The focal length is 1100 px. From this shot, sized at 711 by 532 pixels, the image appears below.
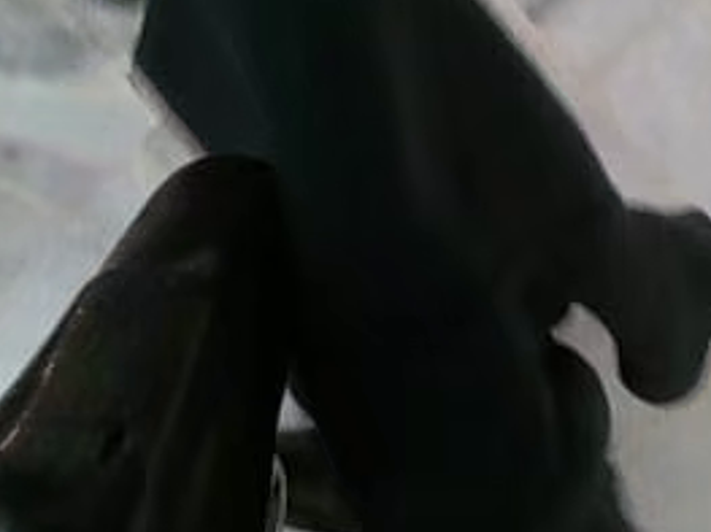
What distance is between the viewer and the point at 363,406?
0.314ft

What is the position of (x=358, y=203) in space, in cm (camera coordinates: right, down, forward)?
(0.0, -0.5, 9.3)

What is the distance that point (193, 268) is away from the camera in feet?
0.253

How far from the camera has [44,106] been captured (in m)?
0.942

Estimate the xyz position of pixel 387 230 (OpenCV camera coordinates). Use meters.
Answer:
(0.003, -0.003, 0.093)

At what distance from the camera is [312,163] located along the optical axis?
93 millimetres

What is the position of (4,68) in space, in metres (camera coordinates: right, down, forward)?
(-0.295, -0.169, 0.955)

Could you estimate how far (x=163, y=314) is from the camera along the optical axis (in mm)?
72

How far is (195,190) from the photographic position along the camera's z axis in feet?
0.285

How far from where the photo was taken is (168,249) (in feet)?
0.258

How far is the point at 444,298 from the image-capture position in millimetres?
94

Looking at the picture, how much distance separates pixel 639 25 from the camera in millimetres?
868

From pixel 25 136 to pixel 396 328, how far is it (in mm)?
896
